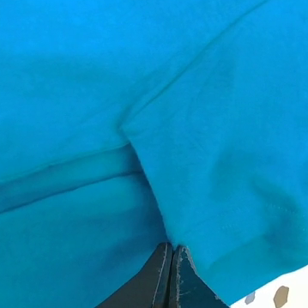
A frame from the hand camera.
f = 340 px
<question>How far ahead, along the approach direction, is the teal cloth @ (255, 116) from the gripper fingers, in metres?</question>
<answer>0.069 metres</answer>
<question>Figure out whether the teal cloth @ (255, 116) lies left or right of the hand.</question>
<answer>right</answer>
